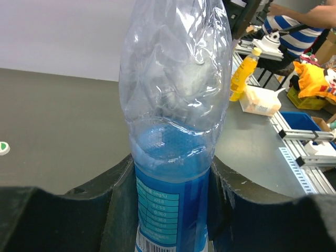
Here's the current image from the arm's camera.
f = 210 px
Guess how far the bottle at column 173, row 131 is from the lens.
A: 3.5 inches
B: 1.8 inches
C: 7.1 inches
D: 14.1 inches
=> A: 3.5 inches
